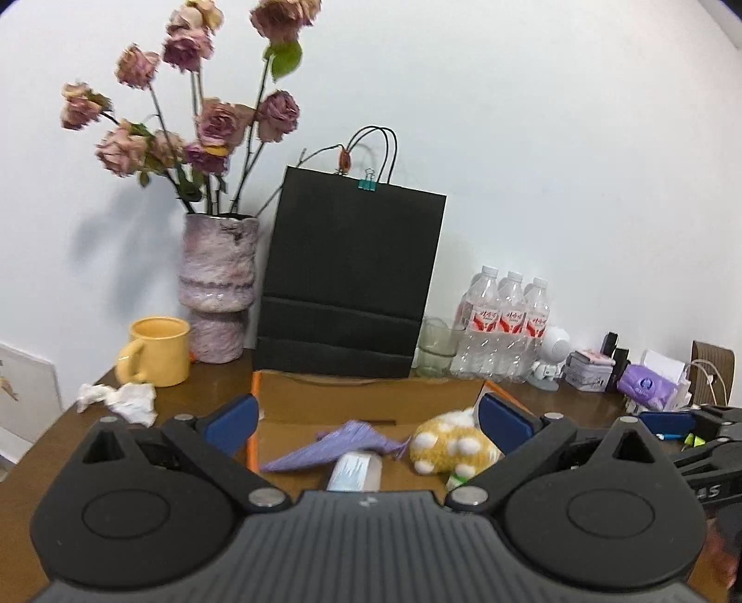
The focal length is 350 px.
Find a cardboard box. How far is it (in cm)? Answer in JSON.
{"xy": [300, 407], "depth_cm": 41.6}
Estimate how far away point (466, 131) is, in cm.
58.2
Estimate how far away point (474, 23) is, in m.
0.511
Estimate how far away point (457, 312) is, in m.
0.677
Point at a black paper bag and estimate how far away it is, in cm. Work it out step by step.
Position in the image: (351, 258)
Endpoints: (267, 266), (427, 295)
Size in pixels = sqrt((427 - 267)^2 + (295 - 266)^2) = 163 px
True size ≈ 24.9 cm
Distance from the camera = focal length * true size / size in pixels = 350 * 24.9 / 163 = 53.5 cm
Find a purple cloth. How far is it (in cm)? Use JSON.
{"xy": [356, 434], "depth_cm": 39.0}
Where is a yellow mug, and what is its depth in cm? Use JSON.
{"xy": [156, 356], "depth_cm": 40.5}
